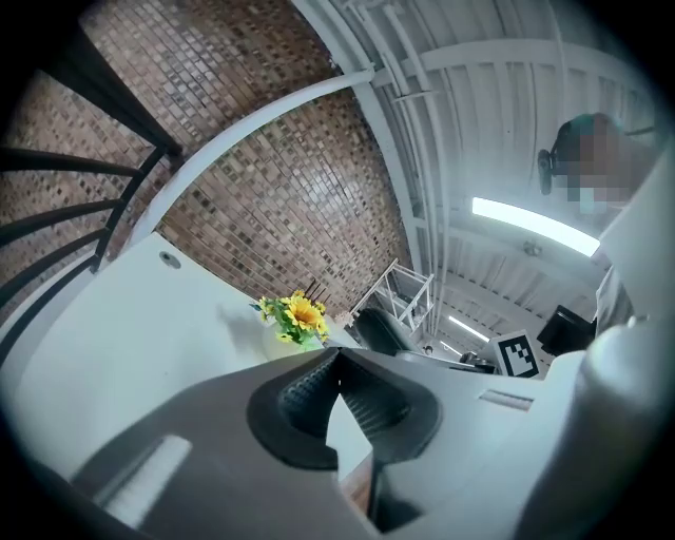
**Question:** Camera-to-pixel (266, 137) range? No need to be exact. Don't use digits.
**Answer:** Three feet.

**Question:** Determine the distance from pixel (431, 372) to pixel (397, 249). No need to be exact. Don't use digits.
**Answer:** Eight feet.

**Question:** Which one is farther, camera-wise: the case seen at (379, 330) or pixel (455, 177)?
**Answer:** Pixel (455, 177).

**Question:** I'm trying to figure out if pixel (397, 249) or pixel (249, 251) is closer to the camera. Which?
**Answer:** Pixel (249, 251).

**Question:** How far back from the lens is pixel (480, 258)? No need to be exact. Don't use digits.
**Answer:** Seven feet.

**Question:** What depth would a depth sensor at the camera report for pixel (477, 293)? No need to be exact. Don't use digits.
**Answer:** Eight feet.

